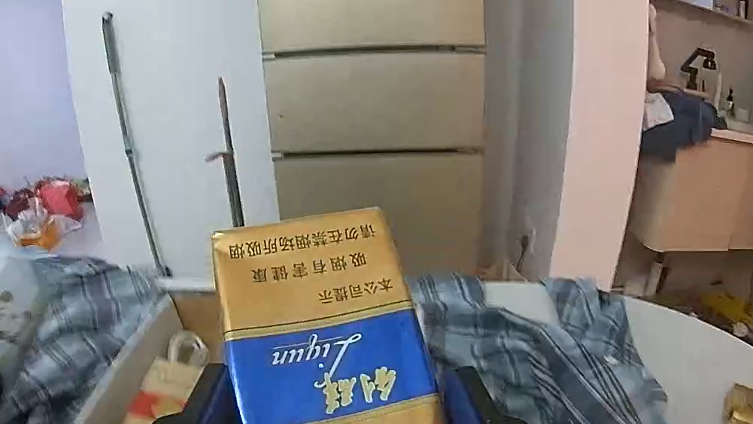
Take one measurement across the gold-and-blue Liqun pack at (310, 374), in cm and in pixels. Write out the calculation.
True size ≈ 5.0 cm
Opposite edges: (234, 387), (428, 356)
Size in the image = √((428 − 234)² + (387 − 356)²) = 196 px
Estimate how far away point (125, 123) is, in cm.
163.0
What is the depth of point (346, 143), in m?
1.098
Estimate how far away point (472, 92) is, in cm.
101.0
